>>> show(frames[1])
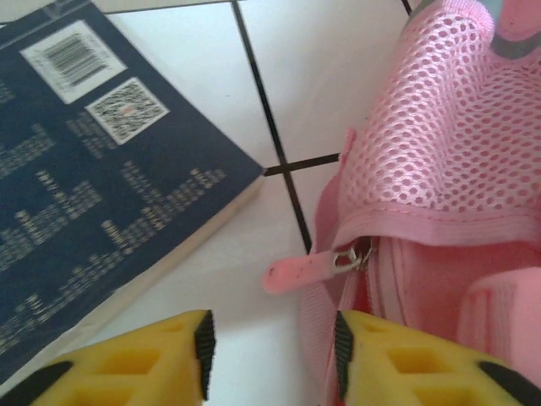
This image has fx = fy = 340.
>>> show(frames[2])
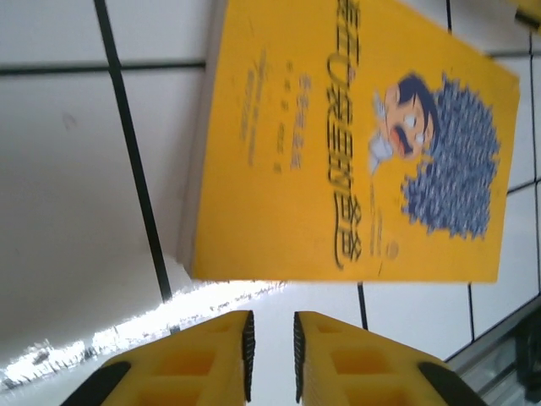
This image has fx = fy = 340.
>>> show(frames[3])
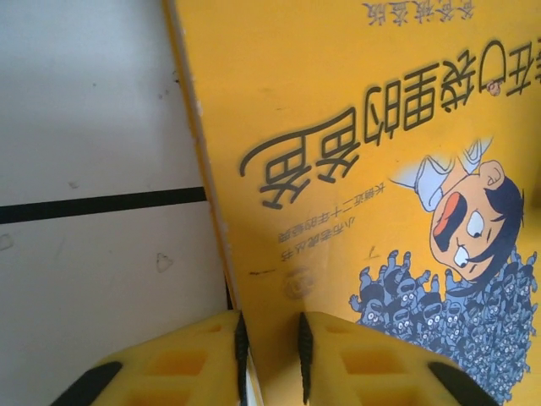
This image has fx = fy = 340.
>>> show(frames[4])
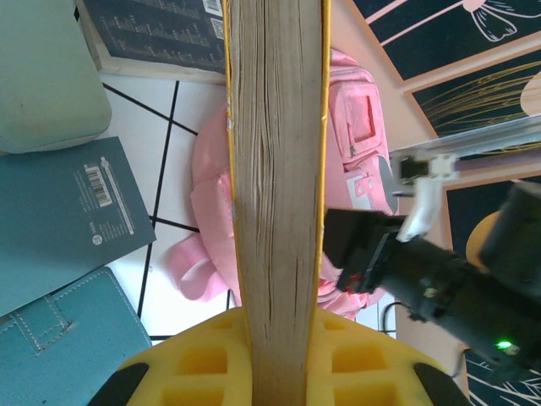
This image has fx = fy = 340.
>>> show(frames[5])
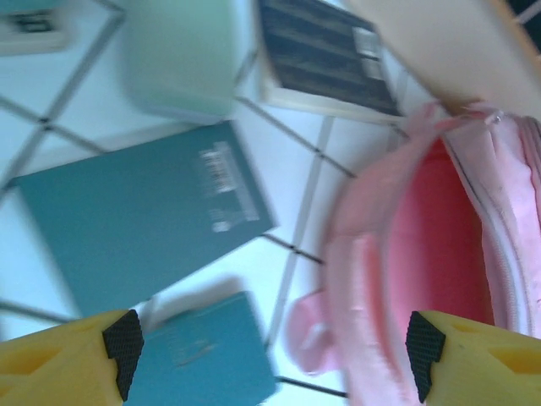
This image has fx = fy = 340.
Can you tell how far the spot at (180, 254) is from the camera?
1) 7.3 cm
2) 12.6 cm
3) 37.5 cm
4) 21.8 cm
4
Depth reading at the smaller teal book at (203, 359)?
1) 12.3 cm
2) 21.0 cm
2
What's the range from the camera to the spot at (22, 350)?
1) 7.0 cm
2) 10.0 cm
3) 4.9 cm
1
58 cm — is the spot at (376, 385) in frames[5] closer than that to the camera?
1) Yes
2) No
1
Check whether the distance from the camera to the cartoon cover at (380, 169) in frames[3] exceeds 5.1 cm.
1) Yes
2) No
1
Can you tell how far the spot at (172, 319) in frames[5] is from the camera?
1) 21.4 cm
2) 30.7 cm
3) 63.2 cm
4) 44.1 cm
1
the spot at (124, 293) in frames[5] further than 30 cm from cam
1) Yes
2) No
2
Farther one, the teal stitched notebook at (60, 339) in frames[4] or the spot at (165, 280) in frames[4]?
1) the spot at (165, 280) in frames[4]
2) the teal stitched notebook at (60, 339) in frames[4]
1
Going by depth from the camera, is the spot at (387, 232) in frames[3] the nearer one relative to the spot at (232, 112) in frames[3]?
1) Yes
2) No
2
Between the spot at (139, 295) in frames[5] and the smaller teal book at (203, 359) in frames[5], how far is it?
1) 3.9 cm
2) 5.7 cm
2
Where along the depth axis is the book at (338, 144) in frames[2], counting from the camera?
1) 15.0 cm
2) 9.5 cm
1
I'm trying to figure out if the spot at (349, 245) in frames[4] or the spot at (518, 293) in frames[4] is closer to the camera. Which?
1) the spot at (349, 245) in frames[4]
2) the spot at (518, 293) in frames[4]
2
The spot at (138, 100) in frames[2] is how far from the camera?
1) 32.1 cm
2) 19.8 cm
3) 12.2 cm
3
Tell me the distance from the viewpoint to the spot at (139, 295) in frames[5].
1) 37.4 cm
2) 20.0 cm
2
